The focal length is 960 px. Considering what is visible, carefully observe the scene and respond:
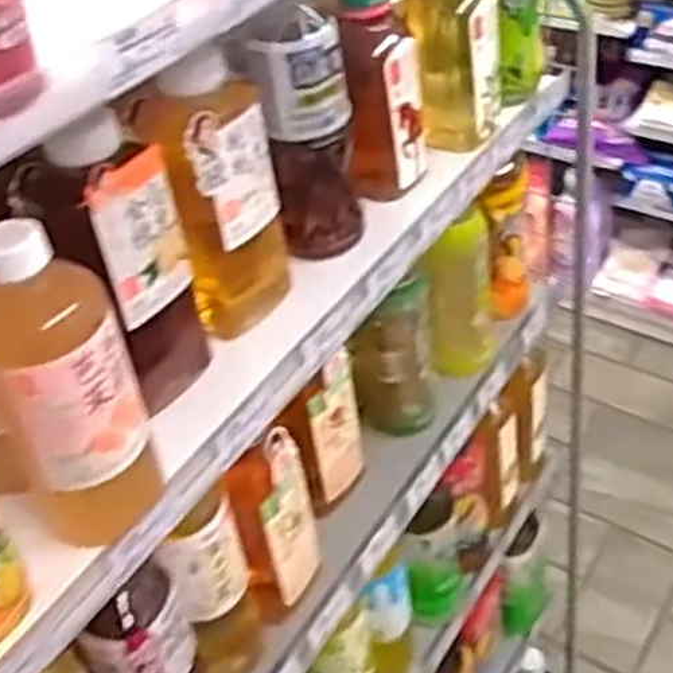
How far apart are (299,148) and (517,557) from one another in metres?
0.768

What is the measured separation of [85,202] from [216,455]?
169 mm

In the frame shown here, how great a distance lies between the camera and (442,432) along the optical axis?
2.940 ft

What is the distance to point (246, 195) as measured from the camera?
0.592 m

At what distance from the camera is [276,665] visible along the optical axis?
0.742 m

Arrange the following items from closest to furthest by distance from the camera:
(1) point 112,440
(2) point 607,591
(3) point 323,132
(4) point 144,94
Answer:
(1) point 112,440 → (4) point 144,94 → (3) point 323,132 → (2) point 607,591

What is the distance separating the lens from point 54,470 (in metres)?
0.495

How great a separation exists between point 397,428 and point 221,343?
279mm

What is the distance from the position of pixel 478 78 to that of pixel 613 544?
1433mm

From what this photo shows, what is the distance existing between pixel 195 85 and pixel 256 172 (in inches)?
2.91

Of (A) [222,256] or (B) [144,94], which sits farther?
(A) [222,256]

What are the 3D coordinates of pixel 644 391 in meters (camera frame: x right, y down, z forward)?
(0.695, 0.119, 2.205)

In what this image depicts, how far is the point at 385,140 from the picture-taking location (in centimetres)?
71.2

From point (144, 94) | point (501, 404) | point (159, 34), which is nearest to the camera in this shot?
point (159, 34)

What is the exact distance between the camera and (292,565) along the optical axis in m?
0.739

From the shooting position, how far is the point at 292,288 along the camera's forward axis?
26.77 inches

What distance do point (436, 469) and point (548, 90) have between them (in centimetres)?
35.4

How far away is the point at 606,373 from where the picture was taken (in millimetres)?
2207

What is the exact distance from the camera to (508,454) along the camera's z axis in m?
1.073

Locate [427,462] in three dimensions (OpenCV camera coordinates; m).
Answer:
(0.080, 0.108, 0.862)

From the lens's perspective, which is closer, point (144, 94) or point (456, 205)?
point (144, 94)

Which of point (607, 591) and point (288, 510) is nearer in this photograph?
point (288, 510)

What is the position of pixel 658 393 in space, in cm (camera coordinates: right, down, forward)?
(73.1, 12.5, 221.2)
